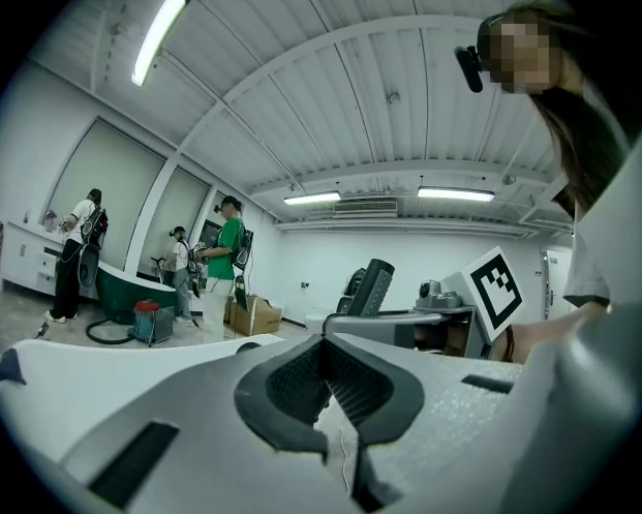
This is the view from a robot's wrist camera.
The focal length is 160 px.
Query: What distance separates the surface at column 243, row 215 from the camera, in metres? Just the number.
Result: 3.539
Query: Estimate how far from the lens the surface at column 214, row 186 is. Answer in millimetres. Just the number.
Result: 2807
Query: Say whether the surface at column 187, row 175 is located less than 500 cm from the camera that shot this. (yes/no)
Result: yes
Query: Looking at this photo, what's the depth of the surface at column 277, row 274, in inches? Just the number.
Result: 179.4
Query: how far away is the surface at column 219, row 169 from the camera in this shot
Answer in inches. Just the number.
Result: 104.4
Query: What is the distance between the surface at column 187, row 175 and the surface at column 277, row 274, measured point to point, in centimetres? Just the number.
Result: 337.8
